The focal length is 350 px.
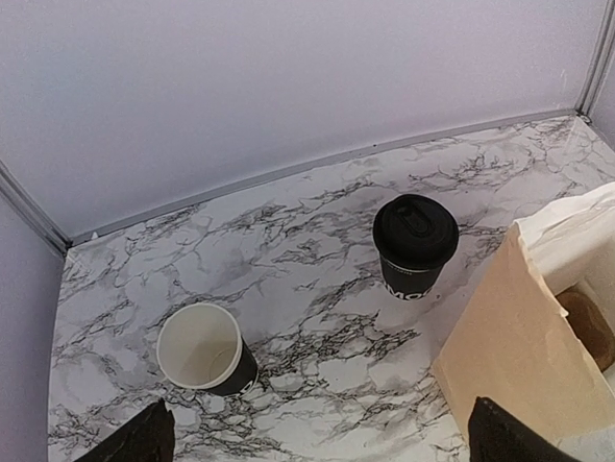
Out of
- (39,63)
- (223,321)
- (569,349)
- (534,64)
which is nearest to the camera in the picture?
(569,349)

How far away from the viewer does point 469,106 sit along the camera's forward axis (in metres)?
0.59

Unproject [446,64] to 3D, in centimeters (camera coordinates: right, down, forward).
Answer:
(23.2, -28.3, 51.8)

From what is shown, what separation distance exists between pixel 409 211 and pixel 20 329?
0.62 metres

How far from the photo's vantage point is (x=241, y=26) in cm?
41.9

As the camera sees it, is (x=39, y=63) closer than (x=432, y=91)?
Yes

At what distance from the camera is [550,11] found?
0.45 metres

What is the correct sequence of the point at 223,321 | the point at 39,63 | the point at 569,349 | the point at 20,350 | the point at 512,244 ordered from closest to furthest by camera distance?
the point at 569,349, the point at 512,244, the point at 223,321, the point at 39,63, the point at 20,350

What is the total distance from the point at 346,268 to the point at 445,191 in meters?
0.20

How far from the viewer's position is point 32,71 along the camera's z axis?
0.37 metres

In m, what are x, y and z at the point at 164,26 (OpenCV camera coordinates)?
(-0.193, -0.274, 0.392)

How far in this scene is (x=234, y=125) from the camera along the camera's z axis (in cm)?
53.6

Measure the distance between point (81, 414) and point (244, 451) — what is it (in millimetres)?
253

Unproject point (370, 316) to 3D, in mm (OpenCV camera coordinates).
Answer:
(76, 104, 415)

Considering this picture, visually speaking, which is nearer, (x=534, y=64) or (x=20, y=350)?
(x=20, y=350)

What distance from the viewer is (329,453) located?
32.4 centimetres

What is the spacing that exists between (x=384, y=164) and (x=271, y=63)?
0.24 meters

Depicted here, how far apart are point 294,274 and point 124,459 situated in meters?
0.41

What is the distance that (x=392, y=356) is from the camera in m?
0.38

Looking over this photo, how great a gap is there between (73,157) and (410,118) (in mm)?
589

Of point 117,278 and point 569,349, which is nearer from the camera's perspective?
point 569,349

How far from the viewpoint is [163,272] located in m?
0.51

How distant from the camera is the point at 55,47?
1.180ft
